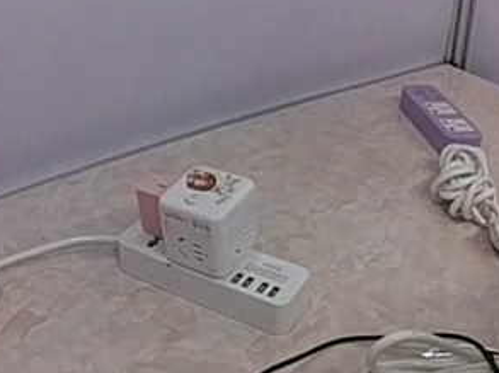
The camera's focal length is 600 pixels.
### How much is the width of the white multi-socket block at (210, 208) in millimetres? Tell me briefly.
The white multi-socket block at (210, 208) is approximately 70 mm in width.

